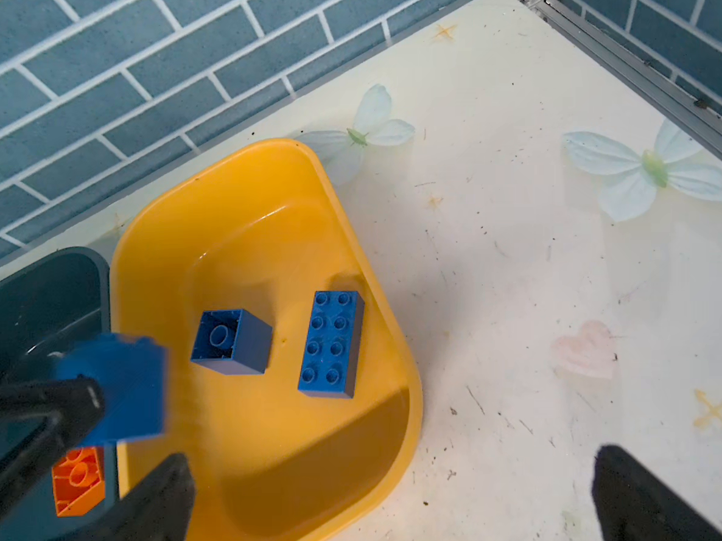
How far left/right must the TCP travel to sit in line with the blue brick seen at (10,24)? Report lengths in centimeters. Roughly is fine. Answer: Left: 29 cm
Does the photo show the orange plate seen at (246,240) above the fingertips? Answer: Yes
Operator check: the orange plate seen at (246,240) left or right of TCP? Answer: Left
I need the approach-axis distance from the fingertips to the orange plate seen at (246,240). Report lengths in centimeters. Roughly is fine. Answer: 25 cm
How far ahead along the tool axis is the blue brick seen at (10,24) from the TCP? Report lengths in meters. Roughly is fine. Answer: 0.30 m
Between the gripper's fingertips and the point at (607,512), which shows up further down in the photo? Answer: The point at (607,512)
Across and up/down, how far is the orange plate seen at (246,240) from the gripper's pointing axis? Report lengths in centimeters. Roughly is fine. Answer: Left: 12 cm; down: 8 cm
